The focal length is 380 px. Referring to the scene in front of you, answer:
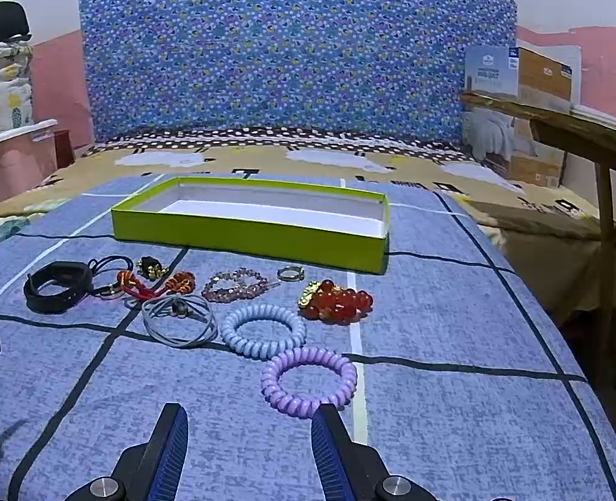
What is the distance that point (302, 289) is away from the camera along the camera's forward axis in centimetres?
29.6

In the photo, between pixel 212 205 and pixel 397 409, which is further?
pixel 212 205

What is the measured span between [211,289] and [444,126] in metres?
1.602

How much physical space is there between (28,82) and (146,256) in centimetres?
126.5

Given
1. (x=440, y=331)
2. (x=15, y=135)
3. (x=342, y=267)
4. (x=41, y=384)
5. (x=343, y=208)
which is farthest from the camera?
(x=15, y=135)

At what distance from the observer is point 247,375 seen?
200 millimetres

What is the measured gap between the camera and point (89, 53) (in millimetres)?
1349

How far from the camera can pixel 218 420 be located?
0.545ft

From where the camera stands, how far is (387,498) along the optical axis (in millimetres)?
67

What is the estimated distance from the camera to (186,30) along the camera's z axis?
1.363 m

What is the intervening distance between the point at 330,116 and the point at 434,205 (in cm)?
114.9

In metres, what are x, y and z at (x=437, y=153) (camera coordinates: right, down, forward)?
(0.549, -0.419, 1.490)

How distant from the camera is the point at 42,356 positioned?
0.190 metres

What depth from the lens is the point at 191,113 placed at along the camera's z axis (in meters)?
1.522

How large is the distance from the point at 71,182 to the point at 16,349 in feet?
2.752

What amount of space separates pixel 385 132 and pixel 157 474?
5.503 ft

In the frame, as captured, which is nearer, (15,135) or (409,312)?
(409,312)

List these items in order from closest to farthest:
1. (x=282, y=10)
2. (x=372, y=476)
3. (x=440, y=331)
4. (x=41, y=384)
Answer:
(x=372, y=476) < (x=41, y=384) < (x=440, y=331) < (x=282, y=10)

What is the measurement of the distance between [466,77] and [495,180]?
1.915ft

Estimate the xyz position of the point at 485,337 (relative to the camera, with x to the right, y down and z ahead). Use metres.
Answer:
(0.133, 0.058, 0.253)

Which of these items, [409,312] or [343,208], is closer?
[409,312]

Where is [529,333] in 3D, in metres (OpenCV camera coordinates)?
(0.182, 0.056, 0.263)

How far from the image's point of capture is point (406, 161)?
50.18 inches
